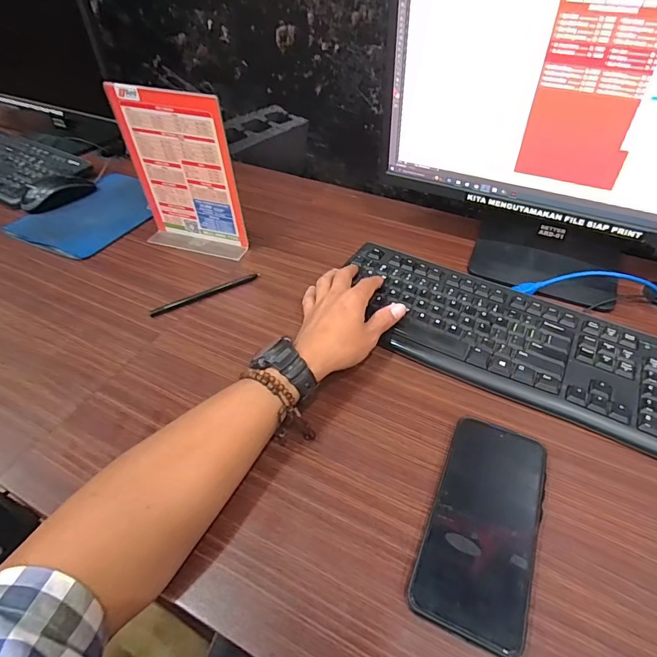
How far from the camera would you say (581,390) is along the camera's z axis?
39.1 cm

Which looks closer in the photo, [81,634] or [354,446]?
[81,634]

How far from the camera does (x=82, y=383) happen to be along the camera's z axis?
46.9cm

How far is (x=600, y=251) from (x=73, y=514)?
0.654 metres

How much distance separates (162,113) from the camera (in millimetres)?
495

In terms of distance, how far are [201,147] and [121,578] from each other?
44.8 centimetres

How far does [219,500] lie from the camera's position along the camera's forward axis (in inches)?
13.47

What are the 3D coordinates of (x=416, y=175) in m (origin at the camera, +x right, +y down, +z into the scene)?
(0.126, -0.216, 0.551)

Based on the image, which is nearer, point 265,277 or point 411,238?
point 265,277

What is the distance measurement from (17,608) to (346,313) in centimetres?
30.0

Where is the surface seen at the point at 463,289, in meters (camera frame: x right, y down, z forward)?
(0.170, -0.050, 0.498)

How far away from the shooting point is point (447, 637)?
0.291 metres

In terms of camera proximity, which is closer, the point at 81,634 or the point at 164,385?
the point at 81,634

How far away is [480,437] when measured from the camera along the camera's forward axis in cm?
37.0

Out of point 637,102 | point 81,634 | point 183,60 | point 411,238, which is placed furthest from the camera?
point 183,60

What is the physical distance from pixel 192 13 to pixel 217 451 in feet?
2.416

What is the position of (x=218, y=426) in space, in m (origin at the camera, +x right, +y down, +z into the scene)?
(-0.083, 0.074, 0.339)

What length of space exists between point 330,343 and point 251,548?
177 mm

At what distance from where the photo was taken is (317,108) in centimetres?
68.7

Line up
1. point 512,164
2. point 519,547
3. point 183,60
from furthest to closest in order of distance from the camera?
point 183,60 → point 512,164 → point 519,547

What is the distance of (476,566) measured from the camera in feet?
1.007

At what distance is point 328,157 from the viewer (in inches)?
29.24

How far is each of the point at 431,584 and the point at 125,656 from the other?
94.6 cm
